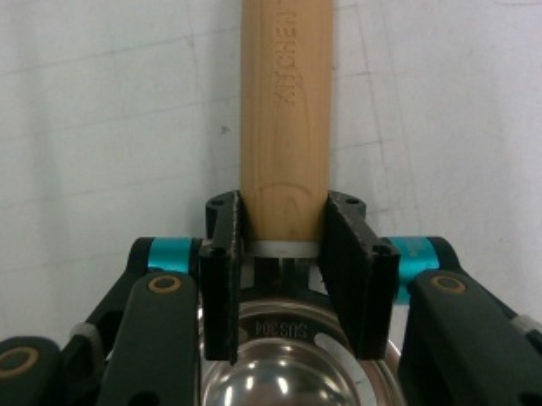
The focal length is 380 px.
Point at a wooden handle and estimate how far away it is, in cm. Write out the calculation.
Position in the image: (286, 25)
Edges: (241, 128), (328, 128)
Apparent span = 328 - 241 = 87 px
Actual span ≈ 1.8 cm
Depth = focal length · actual span / apparent span = 380 · 1.8 / 87 = 7.9 cm
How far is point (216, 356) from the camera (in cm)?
6.7
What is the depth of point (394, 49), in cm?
10.5
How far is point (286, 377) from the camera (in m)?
0.08
